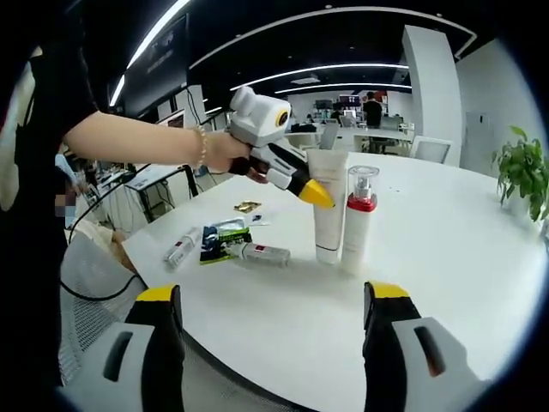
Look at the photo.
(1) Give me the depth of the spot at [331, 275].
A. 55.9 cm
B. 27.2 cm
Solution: B
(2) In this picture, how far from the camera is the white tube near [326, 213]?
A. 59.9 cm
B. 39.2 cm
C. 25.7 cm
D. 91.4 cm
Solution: C
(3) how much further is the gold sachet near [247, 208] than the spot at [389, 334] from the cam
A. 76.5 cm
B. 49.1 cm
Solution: B
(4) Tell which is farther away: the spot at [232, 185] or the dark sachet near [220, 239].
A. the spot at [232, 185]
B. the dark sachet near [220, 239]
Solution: A
